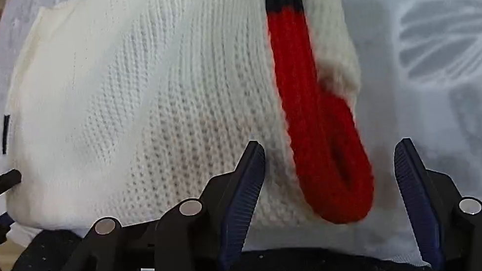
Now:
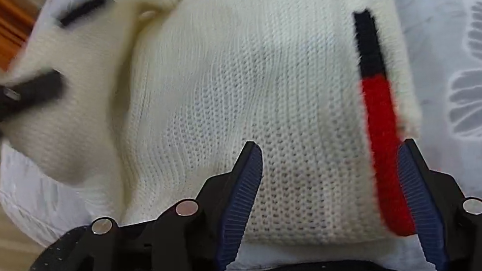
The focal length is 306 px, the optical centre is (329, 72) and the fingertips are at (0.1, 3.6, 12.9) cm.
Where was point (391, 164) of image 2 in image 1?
[312, 128]
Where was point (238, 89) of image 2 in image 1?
[147, 54]
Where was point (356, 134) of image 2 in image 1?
[264, 88]
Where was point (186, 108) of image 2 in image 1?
[99, 84]
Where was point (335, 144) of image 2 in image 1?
[244, 104]
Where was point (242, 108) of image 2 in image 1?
[151, 74]
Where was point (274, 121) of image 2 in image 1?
[179, 86]
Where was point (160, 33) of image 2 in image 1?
[81, 11]
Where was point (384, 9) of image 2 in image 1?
out of view
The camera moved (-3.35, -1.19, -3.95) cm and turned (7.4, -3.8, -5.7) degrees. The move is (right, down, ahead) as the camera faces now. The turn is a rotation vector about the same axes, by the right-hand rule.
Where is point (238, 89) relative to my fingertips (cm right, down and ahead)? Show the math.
Match in image 1: (147, 54)
Lens distortion: too large to triangulate
Depth by eye: about 20.6 cm
Right of the camera: about -6.4 cm
Down from the camera: about 1.2 cm
From the fingertips = (right, down, depth) - fingertips = (-6.4, 1.2, 20.6) - (0.1, 3.6, 12.9) = (-6.5, -2.4, 7.7) cm
Between the fingers? no
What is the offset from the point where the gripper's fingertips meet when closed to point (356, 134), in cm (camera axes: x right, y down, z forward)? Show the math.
Match in image 1: (264, 88)
Lens distortion: small
With the camera's turn undone = (264, 88) rotated by (-7.4, 3.8, 5.7) degrees = (281, 122)
Parallax in x = 281 - 356 = -75 px
Pixels from centre = 281 - 329 = -48 px
Depth = (focal length * move right - pixels from centre * move ahead) / parallax = (306 * (-3.35) - (-48) * (-3.95)) / (-75) = (-1025.1 - 189.6) / (-75) = -1214.7 / (-75) = 16.2 cm
Right of the camera = (x - centre x) * depth / focal length = (356 - 329) * 16.2 / 306 = 1.4 cm
Down from the camera = (y - centre y) * depth / focal length = (134 - 72) * 16.2 / 306 = 3.3 cm
From the fingertips = (right, down, depth) - fingertips = (1.4, 3.3, 16.2) - (0.1, 3.6, 12.9) = (1.3, -0.3, 3.3) cm
Between the fingers? no
